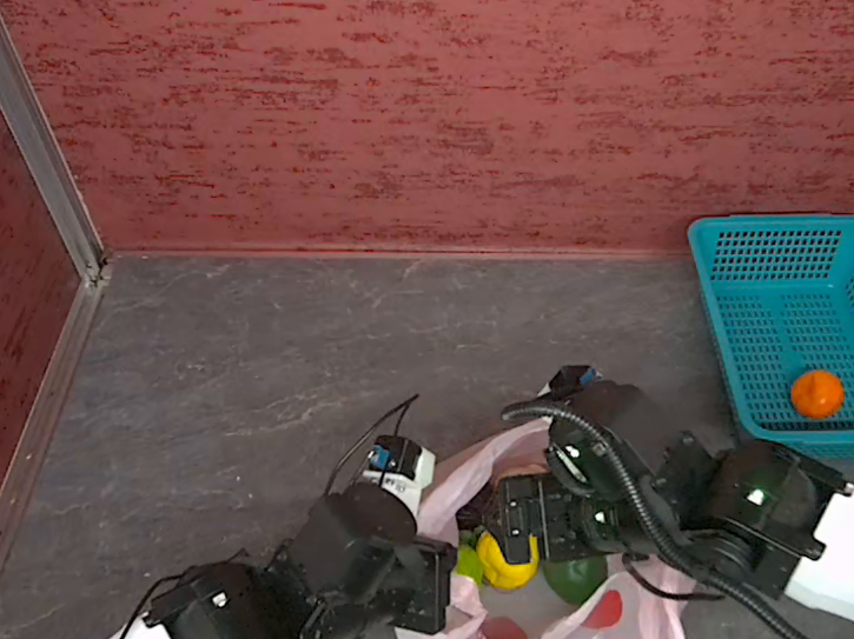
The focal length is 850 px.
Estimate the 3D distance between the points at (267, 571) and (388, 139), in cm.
68.5
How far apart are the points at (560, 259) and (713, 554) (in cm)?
80.5
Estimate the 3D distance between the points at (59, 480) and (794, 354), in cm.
94.0
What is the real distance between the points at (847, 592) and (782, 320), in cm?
74.5
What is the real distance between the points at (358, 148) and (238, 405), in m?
0.37
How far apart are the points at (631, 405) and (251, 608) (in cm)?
27.1
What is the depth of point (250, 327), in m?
1.16
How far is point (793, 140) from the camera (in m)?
1.11
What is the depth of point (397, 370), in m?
1.11
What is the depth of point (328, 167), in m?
1.15
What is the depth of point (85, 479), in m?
1.01
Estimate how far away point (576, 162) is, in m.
1.14
